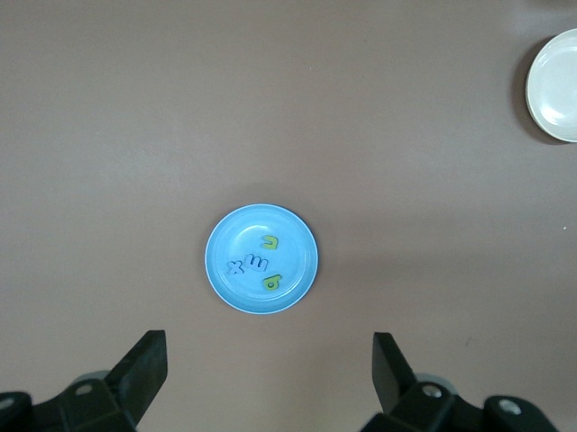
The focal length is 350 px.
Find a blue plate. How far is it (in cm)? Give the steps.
Location: (261, 256)
Edge pixels: (205, 259), (317, 259)
Apparent size = 317 − 205 = 112 px
True size ≈ 20.1 cm
Distance = focal length × true size / apparent size = 350 × 20.1 / 112 = 62.8 cm
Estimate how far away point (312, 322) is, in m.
0.662
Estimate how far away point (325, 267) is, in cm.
65.3
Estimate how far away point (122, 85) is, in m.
0.605
